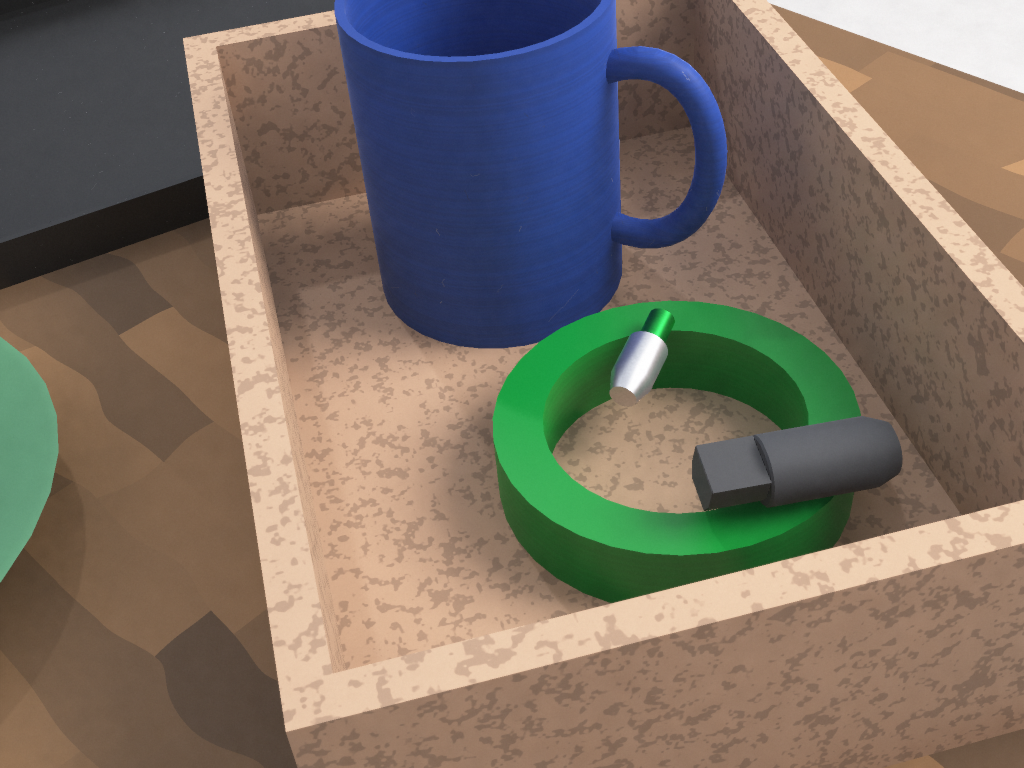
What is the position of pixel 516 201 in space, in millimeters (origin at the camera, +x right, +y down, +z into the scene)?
(1, -56, 414)

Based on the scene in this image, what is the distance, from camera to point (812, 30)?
0.604 metres

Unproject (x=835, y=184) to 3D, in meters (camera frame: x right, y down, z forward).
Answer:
(0.101, -0.062, 0.419)

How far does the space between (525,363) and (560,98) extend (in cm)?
8.0

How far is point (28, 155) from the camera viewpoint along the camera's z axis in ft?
1.865

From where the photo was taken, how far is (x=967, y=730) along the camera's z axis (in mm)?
328

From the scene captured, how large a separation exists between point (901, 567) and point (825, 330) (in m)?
0.177

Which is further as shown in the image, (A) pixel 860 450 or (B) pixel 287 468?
(A) pixel 860 450

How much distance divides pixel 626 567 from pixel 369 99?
161mm

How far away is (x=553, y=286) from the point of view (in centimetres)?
44.1

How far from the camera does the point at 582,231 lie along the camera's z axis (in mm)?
435

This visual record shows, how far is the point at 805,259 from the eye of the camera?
458mm

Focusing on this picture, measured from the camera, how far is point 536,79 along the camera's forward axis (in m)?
0.389

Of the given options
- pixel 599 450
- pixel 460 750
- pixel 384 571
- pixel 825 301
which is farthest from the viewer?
pixel 825 301

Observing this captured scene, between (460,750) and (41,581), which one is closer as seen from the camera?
(460,750)

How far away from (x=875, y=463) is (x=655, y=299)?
13.4 centimetres

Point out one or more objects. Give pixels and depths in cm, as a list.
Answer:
- plug (797, 463): 34.7 cm

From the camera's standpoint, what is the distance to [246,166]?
508 millimetres
